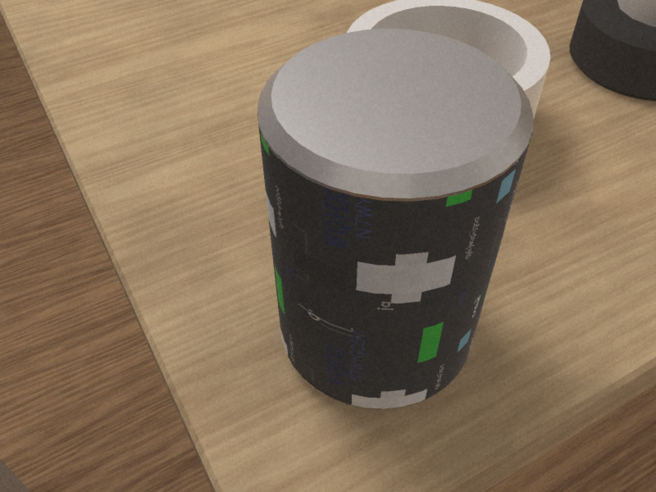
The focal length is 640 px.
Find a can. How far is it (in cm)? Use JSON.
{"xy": [387, 207], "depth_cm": 15.0}
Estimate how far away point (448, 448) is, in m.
0.218
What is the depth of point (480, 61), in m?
0.179
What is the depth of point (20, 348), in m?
1.357
